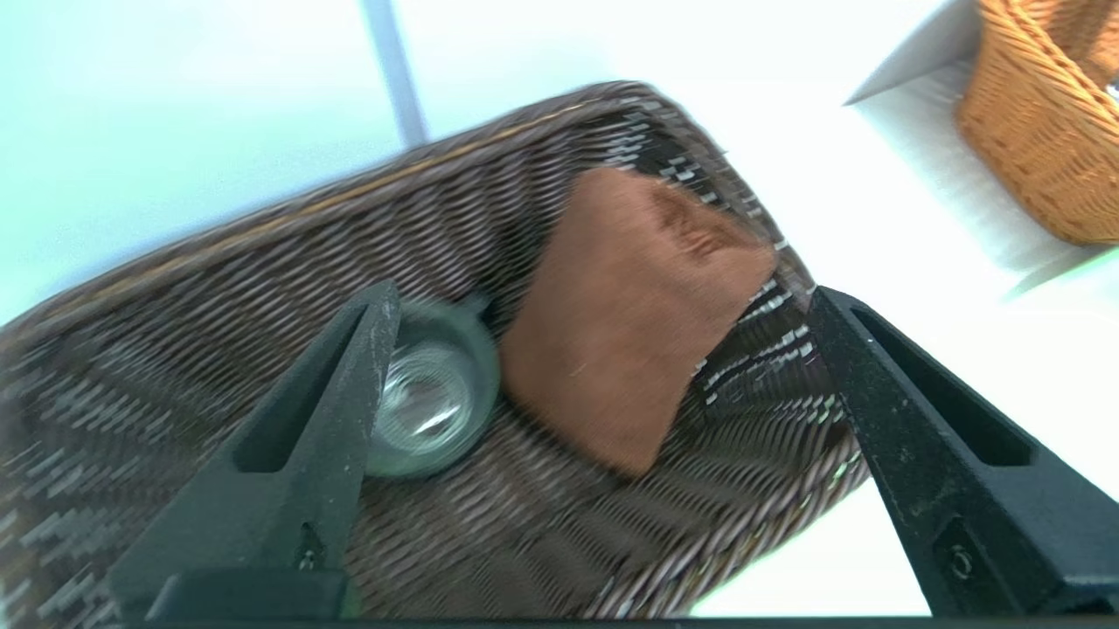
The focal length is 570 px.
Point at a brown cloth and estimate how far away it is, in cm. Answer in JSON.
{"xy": [654, 269], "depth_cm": 23.2}
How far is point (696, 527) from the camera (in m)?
0.202
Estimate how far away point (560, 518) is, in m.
0.269
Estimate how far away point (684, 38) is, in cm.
28.3
